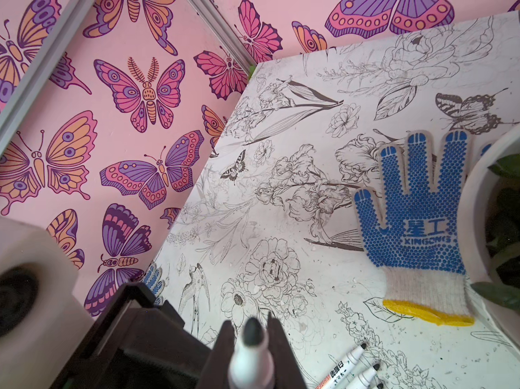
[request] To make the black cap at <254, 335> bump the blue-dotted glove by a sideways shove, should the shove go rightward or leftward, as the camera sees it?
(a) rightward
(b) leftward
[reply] (a) rightward
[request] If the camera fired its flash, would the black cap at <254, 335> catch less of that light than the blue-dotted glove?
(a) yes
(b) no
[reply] (b) no
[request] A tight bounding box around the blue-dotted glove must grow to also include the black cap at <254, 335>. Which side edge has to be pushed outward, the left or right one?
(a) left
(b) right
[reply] (a) left
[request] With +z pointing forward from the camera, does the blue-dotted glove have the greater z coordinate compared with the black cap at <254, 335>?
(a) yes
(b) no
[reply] (a) yes
